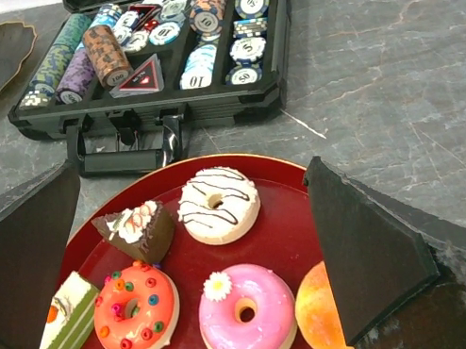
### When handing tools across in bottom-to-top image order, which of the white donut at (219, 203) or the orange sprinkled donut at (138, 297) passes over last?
the white donut

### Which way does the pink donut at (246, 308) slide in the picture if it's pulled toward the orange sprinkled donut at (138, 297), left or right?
left

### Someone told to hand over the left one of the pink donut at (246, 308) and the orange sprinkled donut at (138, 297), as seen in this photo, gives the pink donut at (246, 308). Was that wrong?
yes

